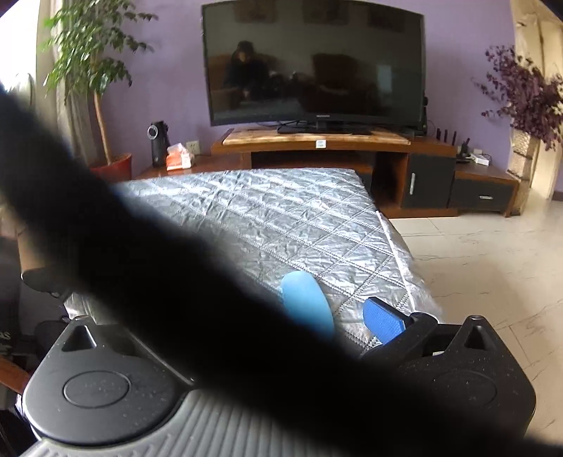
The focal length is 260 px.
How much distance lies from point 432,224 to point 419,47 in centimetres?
86.2

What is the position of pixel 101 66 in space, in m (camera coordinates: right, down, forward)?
(-0.822, -0.798, 0.799)

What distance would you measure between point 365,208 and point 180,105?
4.231ft

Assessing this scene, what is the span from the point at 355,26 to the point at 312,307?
46.52 inches

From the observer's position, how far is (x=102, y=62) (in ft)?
2.670

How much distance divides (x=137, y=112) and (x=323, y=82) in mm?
1066

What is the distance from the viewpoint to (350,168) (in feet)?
3.376

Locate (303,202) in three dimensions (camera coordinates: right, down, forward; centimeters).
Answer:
(4.5, -6.5, 47.0)

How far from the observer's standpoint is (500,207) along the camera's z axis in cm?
110.3

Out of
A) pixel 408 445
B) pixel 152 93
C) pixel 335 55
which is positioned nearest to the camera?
pixel 408 445

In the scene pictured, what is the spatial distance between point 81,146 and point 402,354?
1576 mm

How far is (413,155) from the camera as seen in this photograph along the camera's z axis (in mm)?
999

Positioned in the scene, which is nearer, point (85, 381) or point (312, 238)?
point (85, 381)

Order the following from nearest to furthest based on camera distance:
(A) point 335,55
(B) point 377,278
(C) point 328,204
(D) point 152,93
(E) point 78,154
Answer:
(B) point 377,278, (C) point 328,204, (A) point 335,55, (E) point 78,154, (D) point 152,93

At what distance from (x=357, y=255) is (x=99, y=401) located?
322 mm

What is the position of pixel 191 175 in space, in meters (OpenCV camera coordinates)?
(-0.221, -0.159, 0.625)

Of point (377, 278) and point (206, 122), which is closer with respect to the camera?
point (377, 278)

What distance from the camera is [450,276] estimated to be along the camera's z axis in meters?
0.807

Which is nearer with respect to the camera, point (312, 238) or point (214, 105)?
point (312, 238)

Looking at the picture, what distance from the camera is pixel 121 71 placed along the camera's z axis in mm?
894

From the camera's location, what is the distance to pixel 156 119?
129.1 centimetres

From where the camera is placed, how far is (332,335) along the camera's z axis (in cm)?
22.1

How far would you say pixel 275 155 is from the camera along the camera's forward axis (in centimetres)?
111.9
